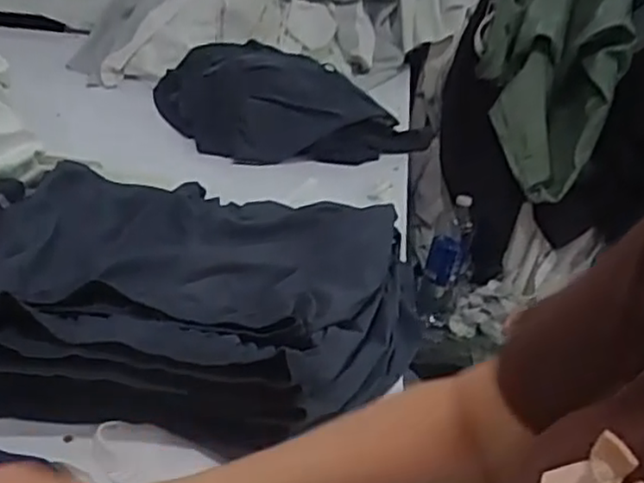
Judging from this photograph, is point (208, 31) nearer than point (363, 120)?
No

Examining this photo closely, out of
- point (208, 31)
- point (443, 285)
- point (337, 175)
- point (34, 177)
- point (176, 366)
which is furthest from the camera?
point (443, 285)

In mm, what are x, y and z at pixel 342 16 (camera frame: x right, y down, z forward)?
(31, -463, 1552)

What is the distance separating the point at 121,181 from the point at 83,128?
408 millimetres

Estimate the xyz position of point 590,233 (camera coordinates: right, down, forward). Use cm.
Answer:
(56.6, -0.8, 164.4)

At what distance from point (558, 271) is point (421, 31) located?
60.8cm

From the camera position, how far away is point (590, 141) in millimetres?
1545

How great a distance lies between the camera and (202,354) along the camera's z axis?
0.633m

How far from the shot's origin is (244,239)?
0.894m

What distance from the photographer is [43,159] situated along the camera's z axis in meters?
1.014

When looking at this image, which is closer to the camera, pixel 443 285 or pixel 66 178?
pixel 66 178

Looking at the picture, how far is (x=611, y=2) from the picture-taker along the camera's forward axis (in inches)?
61.92

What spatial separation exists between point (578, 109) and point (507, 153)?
6.17 inches

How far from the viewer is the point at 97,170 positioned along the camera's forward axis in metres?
1.048

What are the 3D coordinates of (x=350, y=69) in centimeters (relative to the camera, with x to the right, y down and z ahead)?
(5.2, -36.6, 159.6)

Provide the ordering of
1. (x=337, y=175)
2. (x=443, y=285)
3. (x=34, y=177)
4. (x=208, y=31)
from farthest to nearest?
(x=443, y=285) > (x=208, y=31) > (x=337, y=175) > (x=34, y=177)

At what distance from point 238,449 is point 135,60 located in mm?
1056

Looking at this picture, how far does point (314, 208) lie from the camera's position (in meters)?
1.006

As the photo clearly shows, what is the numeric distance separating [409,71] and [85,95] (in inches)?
28.02

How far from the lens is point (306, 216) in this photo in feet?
3.217

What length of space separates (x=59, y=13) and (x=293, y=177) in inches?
35.96

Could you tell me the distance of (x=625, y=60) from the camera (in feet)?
4.984

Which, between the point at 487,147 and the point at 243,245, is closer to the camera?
the point at 243,245
